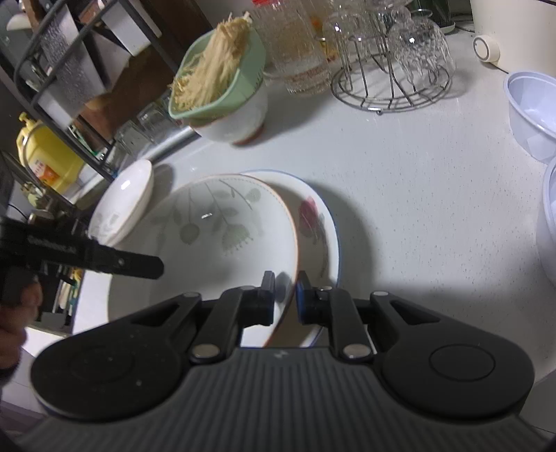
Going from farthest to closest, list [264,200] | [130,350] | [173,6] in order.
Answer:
1. [173,6]
2. [264,200]
3. [130,350]

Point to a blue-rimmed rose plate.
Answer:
(316,222)

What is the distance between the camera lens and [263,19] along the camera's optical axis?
0.265m

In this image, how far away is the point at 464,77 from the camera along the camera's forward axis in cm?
24.4

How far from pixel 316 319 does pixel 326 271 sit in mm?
59

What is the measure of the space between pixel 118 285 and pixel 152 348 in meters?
0.172

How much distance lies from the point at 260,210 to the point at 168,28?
0.390 metres

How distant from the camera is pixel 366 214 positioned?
0.210 meters

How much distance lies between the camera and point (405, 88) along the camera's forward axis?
271mm

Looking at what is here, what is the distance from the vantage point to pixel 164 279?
0.205m

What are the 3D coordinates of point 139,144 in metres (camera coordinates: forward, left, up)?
(0.489, 0.312, 0.151)

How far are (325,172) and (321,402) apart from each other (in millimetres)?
233

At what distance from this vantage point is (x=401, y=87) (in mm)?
267

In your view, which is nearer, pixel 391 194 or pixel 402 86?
pixel 391 194

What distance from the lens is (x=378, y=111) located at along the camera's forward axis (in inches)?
10.66

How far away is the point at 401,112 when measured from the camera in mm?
258

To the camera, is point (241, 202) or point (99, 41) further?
point (99, 41)

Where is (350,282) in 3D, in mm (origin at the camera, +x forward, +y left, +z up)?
(184, -51, -52)
